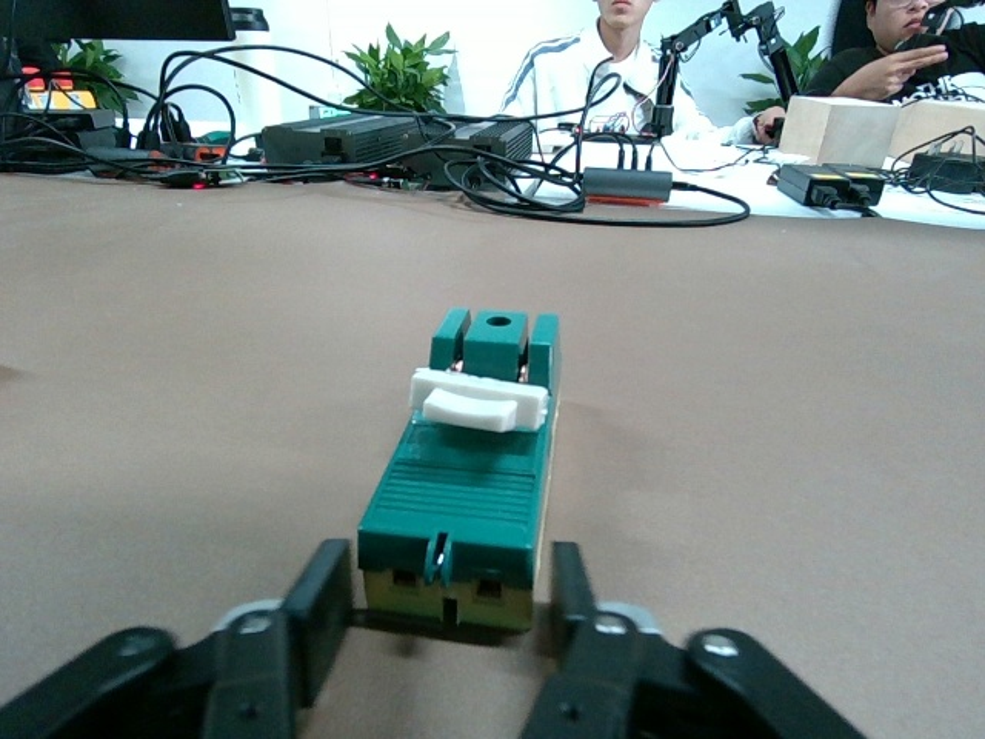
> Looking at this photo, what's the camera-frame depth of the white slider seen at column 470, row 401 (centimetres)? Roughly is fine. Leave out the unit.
16
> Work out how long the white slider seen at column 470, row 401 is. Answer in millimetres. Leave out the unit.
38
